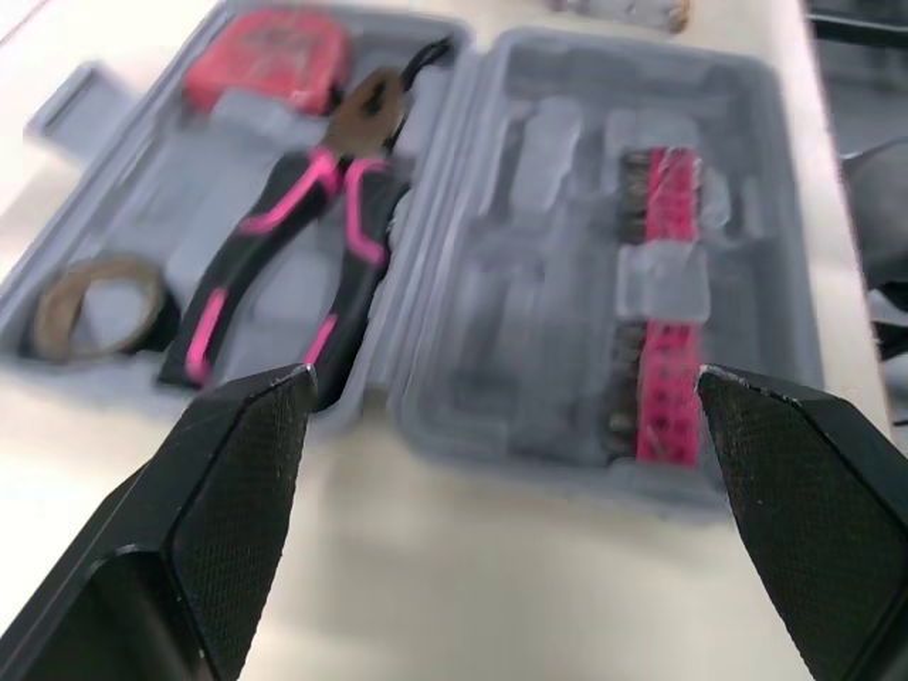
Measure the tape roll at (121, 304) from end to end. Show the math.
Actual span ≈ 4.4 cm
Edges: (33, 315), (175, 298)
Span in pixels = √((175 − 33)² + (315 − 298)²) = 143 px
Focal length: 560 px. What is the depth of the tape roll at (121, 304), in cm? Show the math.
Distance from the camera = focal length × actual span / span in pixels = 560 × 4.4 / 143 = 17.2 cm
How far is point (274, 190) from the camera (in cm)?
19.7
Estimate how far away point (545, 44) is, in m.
0.240
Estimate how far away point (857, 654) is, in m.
0.063
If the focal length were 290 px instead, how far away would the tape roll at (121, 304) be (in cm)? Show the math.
Distance from the camera = focal length × actual span / span in pixels = 290 × 4.4 / 143 = 8.9 cm
